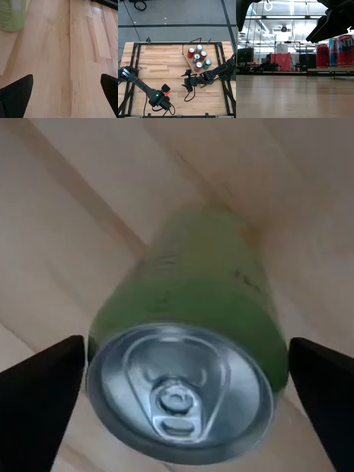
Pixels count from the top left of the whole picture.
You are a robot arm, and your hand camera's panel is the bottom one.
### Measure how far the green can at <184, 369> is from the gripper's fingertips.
Approx. 19mm

